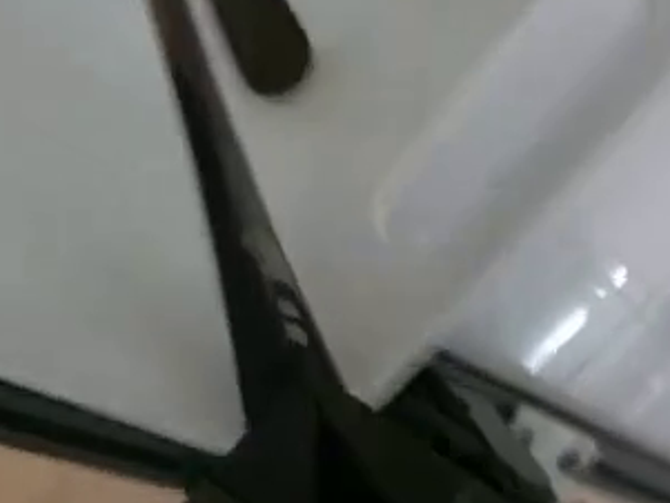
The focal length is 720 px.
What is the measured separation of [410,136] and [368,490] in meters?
0.14

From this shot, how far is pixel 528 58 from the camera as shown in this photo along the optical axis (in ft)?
0.68

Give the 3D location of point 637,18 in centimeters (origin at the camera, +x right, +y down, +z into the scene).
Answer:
(8.2, -6.3, 21.3)

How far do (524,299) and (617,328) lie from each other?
0.168ft

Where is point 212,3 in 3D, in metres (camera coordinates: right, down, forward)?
(-0.026, -0.052, 0.152)

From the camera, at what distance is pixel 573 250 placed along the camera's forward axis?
25.3 centimetres

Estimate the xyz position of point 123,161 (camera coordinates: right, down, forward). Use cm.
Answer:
(-4.7, -2.0, 15.6)

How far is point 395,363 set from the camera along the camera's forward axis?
23.9 cm

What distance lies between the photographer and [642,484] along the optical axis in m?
0.33

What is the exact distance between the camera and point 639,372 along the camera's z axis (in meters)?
0.31

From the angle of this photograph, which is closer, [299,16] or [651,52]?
[299,16]

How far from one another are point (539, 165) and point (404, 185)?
0.05m

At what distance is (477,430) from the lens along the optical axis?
21.7cm

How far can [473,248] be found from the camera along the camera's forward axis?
235mm

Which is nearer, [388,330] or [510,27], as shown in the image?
[510,27]

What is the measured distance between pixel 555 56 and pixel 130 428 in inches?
6.22

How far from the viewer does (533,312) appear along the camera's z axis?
262mm

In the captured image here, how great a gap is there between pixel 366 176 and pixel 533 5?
6.1 cm

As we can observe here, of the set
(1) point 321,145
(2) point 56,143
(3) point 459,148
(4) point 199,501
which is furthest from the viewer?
(3) point 459,148

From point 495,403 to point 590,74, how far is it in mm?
105

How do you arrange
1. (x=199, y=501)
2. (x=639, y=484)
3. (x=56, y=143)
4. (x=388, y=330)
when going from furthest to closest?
1. (x=639, y=484)
2. (x=388, y=330)
3. (x=56, y=143)
4. (x=199, y=501)

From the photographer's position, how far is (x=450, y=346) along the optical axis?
0.25m

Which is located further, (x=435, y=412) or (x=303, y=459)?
(x=435, y=412)
